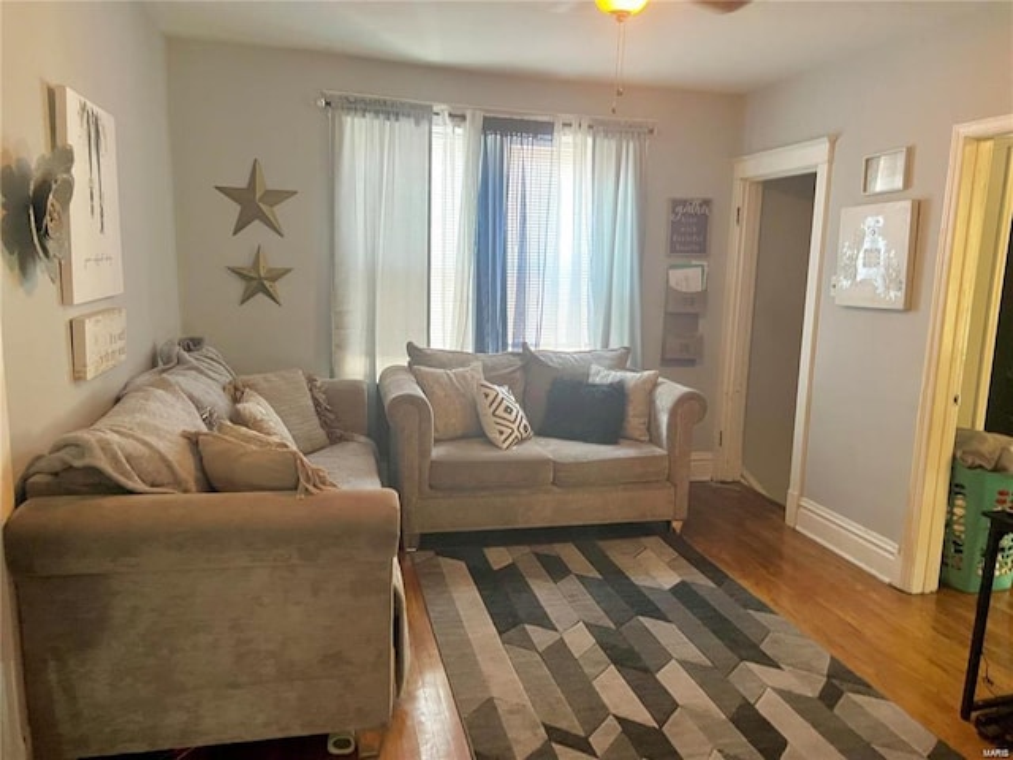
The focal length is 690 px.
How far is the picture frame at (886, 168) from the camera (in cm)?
329.1
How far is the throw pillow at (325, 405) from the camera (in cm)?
364.0
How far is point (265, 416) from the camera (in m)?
2.705
